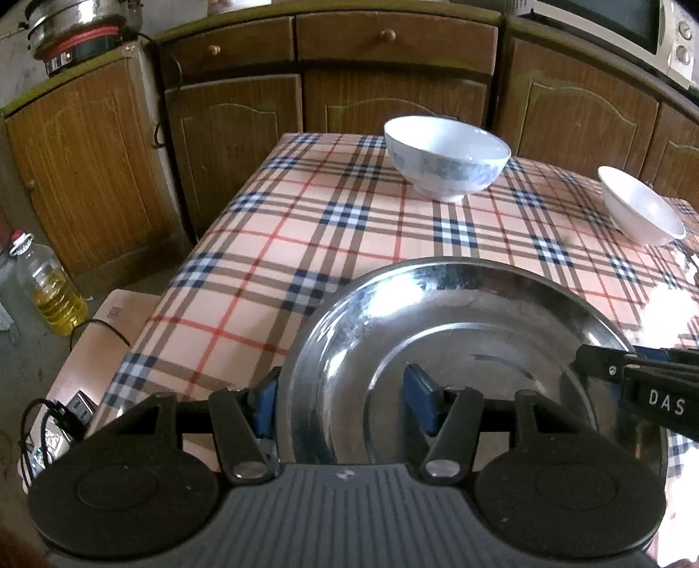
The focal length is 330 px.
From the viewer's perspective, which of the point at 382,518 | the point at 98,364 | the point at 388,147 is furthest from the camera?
the point at 98,364

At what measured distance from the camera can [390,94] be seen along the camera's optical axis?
1.784 ft

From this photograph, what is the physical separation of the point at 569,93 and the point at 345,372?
665 mm

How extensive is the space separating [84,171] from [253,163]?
47.2cm

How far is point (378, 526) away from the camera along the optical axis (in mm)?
47

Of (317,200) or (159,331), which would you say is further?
(317,200)

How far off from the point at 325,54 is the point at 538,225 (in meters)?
0.489

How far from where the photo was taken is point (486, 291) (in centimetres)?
19.9

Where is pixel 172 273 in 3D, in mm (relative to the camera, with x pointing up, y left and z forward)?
(74, 530, 885)

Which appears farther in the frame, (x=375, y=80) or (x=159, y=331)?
(x=375, y=80)

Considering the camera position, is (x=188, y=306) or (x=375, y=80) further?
(x=375, y=80)

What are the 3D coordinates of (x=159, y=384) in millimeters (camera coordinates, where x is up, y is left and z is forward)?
(-49, 108, 161)

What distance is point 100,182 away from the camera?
63.5cm

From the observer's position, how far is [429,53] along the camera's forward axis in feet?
1.465

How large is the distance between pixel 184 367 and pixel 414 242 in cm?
20.0

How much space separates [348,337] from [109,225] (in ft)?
2.941

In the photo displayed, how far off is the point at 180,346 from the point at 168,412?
0.379ft

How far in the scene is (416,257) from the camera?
0.841 ft

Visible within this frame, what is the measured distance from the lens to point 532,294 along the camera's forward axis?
189mm

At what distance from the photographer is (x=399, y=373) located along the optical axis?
0.172 m

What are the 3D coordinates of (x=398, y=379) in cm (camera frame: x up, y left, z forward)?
(-4.3, -2.7, 16.9)

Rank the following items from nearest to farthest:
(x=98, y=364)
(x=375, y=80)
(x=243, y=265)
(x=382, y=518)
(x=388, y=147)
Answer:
(x=382, y=518) → (x=243, y=265) → (x=388, y=147) → (x=98, y=364) → (x=375, y=80)

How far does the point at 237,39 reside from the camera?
0.482m
